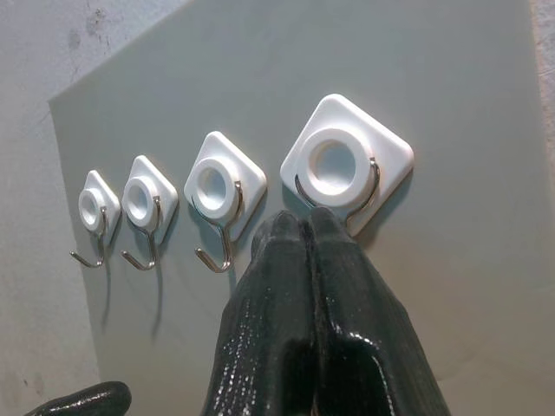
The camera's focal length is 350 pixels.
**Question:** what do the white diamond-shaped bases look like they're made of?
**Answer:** they look like plastic.

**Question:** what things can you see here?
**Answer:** four white hooks with metal hangers, a grey-green panel, a pale wall and the gripper's black fingers.

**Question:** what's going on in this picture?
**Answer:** a gripper with dark, shiny fingers is reaching toward the nearest of four white wall hooks lined up on a grey-green panel.

**Question:** For the hook at (x=347, y=165) and the point at (x=222, y=38), whose distance to the camera is larger?
**Answer:** the point at (x=222, y=38)

